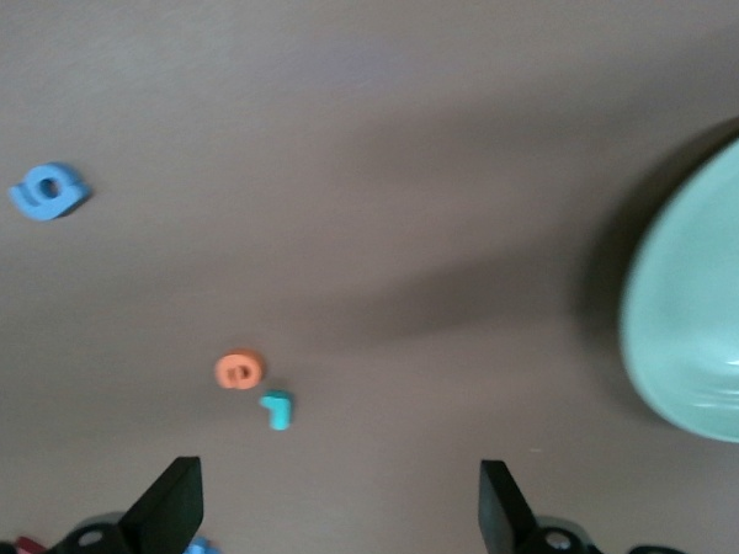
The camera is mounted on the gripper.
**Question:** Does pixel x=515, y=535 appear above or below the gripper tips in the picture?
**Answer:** below

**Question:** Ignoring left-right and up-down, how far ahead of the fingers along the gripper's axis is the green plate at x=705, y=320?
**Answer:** 110 millimeters

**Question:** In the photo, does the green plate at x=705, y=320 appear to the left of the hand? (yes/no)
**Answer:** no

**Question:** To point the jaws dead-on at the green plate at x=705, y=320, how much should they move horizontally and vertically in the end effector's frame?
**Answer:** right 201 millimeters and up 34 millimeters

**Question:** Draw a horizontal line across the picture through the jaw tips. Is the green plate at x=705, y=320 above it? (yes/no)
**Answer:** yes

